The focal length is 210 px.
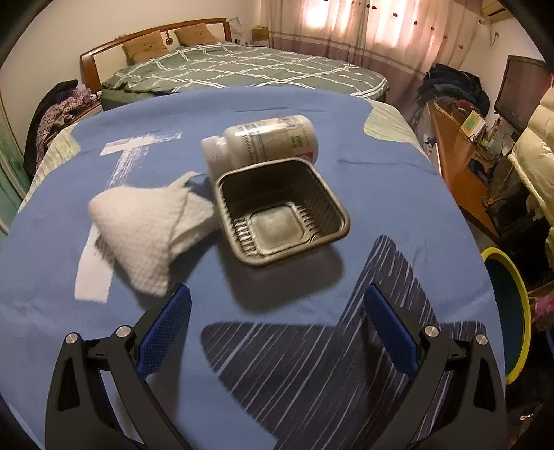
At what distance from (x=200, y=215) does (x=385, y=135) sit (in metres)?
0.247

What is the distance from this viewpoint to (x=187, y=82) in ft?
2.925

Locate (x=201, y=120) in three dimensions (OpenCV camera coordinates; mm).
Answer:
(-92, -134, 231)

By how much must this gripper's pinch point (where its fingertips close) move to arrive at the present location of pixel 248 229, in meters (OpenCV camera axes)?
(-0.018, -0.034, 0.016)

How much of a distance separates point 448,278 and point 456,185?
0.654 meters

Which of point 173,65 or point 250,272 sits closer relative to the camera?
point 250,272

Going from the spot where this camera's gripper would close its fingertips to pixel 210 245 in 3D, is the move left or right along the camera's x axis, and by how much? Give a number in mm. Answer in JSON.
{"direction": "left", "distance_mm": 43}

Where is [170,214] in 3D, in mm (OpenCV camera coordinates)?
(-64, -8, 120)

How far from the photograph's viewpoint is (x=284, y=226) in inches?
5.88

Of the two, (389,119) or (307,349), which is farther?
(389,119)

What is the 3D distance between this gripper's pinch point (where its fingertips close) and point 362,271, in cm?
5.9

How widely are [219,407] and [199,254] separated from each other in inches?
3.78

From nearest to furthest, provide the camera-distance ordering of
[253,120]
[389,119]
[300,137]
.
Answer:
1. [300,137]
2. [253,120]
3. [389,119]

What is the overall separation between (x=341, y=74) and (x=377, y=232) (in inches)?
61.19

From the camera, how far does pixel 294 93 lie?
25.5 cm

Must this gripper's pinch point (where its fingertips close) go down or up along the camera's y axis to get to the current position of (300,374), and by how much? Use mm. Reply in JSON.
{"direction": "down", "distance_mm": 44}

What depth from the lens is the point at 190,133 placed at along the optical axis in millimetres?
215

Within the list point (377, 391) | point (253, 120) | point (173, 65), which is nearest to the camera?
point (377, 391)

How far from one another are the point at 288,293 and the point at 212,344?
2.13 inches

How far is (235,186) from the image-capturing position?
141 millimetres

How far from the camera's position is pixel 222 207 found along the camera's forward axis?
0.120 metres

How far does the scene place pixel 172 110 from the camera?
0.775 feet

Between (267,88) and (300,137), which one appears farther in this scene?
(267,88)

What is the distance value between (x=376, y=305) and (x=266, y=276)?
6.6 cm

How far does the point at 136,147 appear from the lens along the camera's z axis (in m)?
0.201

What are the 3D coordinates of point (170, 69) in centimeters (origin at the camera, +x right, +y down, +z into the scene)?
(-83.3, -126.3, 118.3)

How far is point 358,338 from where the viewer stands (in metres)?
0.107
